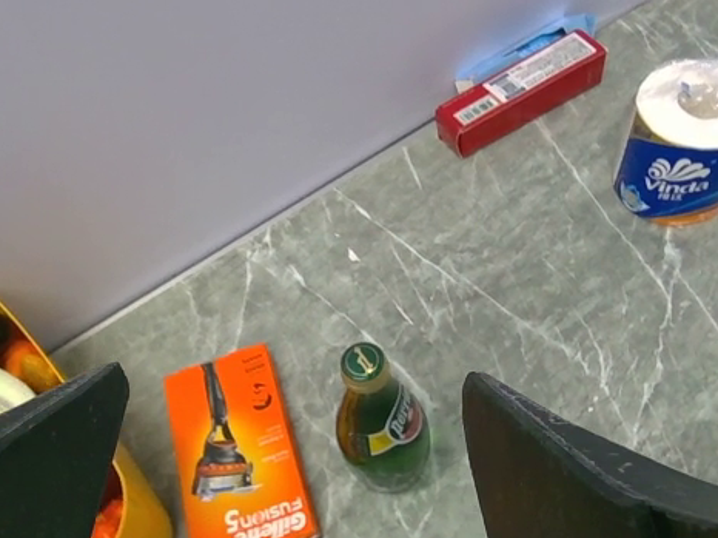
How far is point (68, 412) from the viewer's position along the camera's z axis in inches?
4.43

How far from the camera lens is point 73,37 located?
0.43m

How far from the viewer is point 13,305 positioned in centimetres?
55.4

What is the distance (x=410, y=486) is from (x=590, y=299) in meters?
0.23

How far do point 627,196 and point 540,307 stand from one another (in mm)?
144

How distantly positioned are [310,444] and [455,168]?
332mm

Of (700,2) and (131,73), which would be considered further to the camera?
(700,2)

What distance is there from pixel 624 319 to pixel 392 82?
1.071 feet

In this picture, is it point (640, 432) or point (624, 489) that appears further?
point (640, 432)

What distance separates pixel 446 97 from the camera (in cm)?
70.6

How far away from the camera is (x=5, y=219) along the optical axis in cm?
49.3

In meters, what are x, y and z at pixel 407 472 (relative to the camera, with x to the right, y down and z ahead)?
(0.035, 0.149, 0.437)

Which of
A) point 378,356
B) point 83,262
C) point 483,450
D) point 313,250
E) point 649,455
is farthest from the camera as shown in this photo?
point 313,250

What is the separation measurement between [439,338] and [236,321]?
199 millimetres

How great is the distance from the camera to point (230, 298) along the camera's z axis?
609 millimetres

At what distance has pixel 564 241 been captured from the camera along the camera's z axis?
0.59m

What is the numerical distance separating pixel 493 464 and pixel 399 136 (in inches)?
24.20

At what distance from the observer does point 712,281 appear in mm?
550

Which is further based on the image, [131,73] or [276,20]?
[276,20]

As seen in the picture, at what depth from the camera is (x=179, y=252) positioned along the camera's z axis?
633 mm

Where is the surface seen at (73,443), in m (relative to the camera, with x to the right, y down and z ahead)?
(-0.057, 0.035, 0.114)

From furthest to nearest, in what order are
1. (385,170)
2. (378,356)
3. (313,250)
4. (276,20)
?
(385,170), (313,250), (276,20), (378,356)

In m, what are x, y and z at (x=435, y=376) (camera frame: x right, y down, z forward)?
(0.067, 0.095, 0.532)
